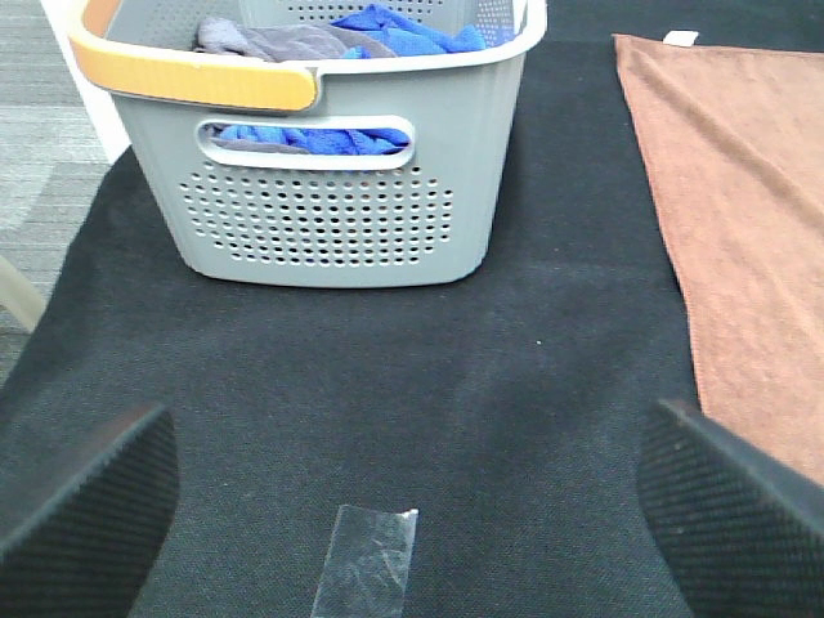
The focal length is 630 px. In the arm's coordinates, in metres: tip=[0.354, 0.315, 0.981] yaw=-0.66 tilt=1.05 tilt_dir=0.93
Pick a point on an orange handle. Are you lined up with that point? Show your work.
Orange handle: pixel (195, 71)
Going straight down, the gripper lands: below the picture
Offset right in the picture ≈ -0.113 m
Offset up in the picture ≈ 0.244 m
Picture right, in the arm's axes = (cos(yaw), sin(yaw)) = (cos(-0.66), sin(-0.66)) = (0.790, -0.613)
Picture up, in the arm's axes = (-sin(yaw), cos(yaw)) = (0.613, 0.790)
Move = offset right · picture right + offset up · picture up = -0.113 · (0.790, -0.613) + 0.244 · (0.613, 0.790) = (0.060, 0.262) m
New position = tip + move = (0.354, 0.315) + (0.060, 0.262) = (0.414, 0.577) m
Distance to move = √(0.060² + 0.262²) = 0.269 m
Lined up (within 0.02 m)? 0.269 ≥ 0.02, so no
